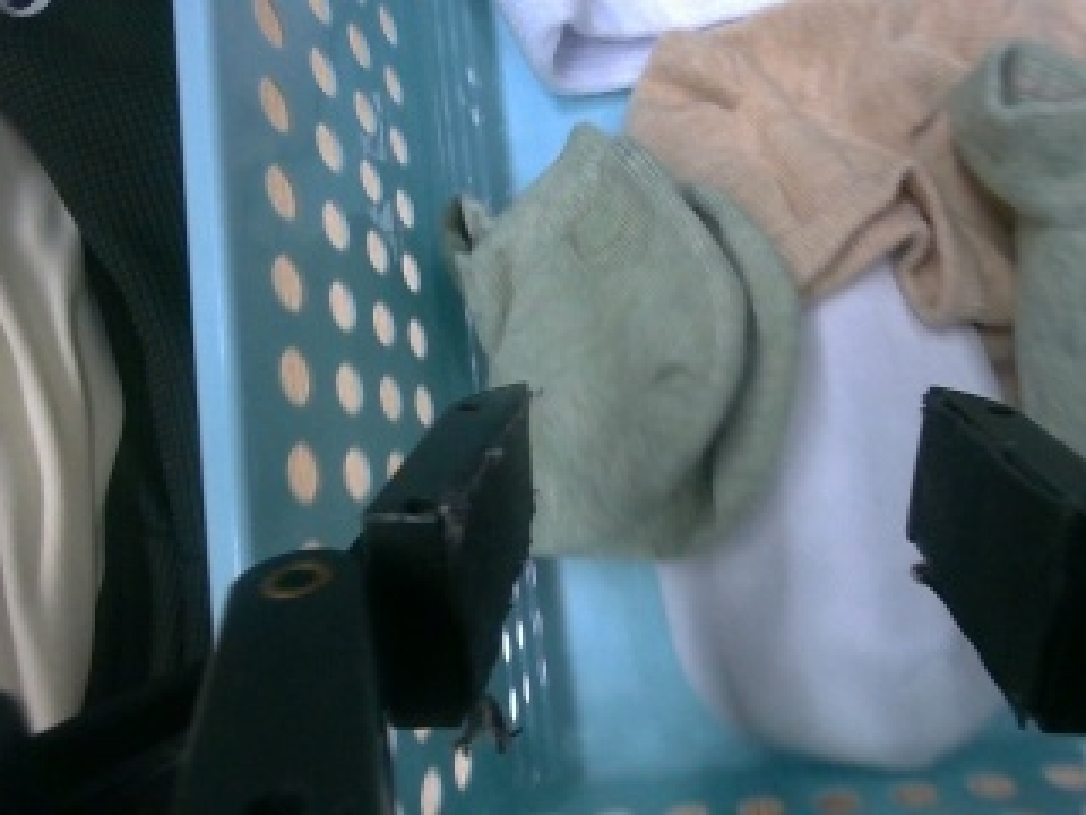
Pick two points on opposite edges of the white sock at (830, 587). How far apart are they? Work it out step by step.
Actual span: about 9.3 cm
Edge pixels: (824, 301), (834, 760)
Span in pixels = sqrt((834 - 824)^2 + (760 - 301)^2) = 459 px
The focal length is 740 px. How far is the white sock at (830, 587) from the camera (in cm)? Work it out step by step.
Distance = focal length * actual span / span in pixels = 740 * 9.3 / 459 = 15.0 cm
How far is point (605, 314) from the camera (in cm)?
14.1
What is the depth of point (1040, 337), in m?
0.142
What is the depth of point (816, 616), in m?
0.146
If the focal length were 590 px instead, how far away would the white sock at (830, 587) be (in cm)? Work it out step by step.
Distance = focal length * actual span / span in pixels = 590 * 9.3 / 459 = 12.0 cm
